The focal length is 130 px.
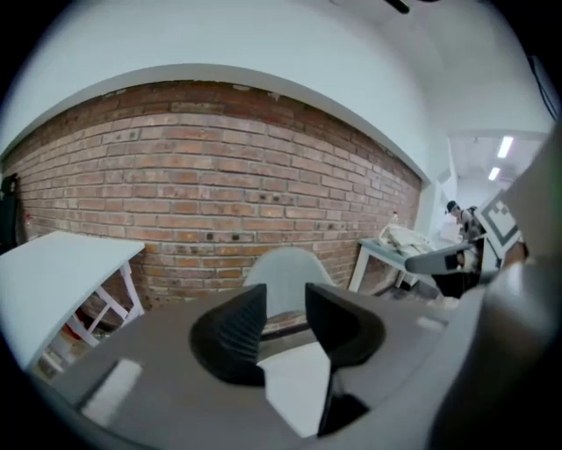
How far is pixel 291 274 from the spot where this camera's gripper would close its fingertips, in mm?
389

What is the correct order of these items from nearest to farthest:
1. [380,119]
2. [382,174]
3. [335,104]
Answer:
1. [335,104]
2. [380,119]
3. [382,174]

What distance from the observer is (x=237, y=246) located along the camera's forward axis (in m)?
0.564

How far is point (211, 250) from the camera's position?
20.74 inches

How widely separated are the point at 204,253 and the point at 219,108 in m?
0.616

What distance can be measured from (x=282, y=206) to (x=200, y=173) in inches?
14.64

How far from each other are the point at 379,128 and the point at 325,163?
0.398 metres

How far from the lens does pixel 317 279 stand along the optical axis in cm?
48.5

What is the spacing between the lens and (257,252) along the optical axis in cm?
60.4

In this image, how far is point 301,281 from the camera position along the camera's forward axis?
0.481 m

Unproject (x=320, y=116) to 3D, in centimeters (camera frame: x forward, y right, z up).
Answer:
(56.3, 19.4, 53.7)

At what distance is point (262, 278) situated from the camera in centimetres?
41.9

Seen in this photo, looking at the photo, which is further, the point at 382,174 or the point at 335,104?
the point at 382,174

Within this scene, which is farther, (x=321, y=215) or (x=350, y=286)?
(x=350, y=286)

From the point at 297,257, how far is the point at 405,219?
140.2 cm

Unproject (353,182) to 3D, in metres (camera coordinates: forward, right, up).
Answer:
(0.723, 0.427, 0.231)

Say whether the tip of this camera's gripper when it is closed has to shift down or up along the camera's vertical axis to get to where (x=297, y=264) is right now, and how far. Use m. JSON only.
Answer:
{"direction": "down", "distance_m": 0.112}

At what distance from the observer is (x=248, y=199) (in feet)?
1.777

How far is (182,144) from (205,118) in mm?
139

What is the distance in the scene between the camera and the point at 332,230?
2.416 feet

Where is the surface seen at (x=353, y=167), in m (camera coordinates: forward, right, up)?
(0.702, 0.424, 0.318)

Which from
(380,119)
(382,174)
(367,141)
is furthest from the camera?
(382,174)

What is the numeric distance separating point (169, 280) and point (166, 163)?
516 mm

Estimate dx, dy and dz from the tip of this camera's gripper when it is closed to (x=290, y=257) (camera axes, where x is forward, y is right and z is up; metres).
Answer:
(0.363, 0.021, -0.080)

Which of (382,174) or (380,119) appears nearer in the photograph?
(380,119)

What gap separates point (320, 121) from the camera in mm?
572

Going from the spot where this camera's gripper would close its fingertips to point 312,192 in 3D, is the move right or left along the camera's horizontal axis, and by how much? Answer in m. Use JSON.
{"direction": "right", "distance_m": 0.140}
